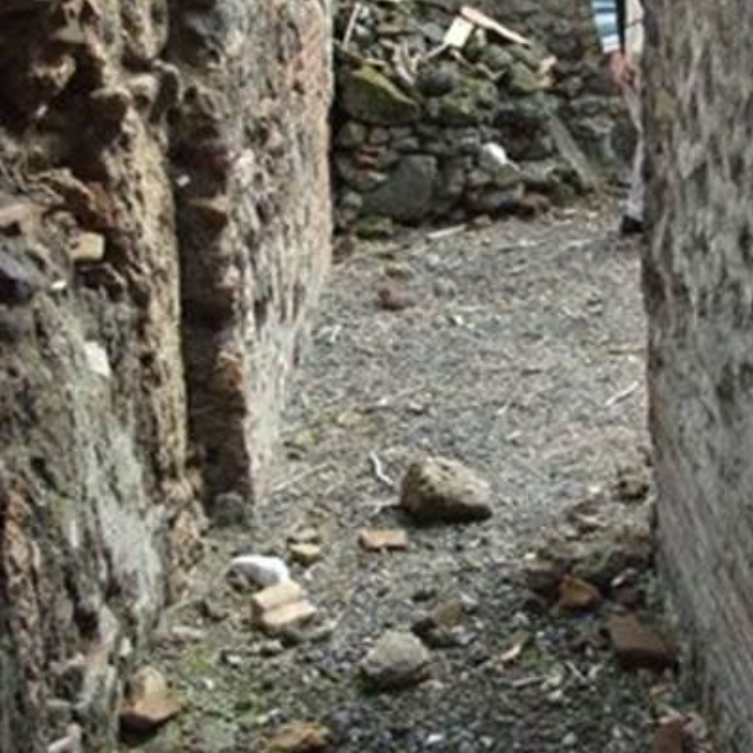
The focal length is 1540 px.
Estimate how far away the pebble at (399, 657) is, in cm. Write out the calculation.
Edges: (357, 665), (431, 665)
Physical size ≈ 19.6 cm
Size in pixels = 431 − 357 = 74 px
Distance = focal length × physical size / size in pixels = 1540 × 19.6 / 74 = 407.9 cm
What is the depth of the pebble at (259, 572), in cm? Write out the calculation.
Edges: (227, 573), (290, 573)
Physical size ≈ 19.2 cm
Size in pixels = 290 − 227 = 63 px
Distance = focal length × physical size / size in pixels = 1540 × 19.2 / 63 = 469.3 cm
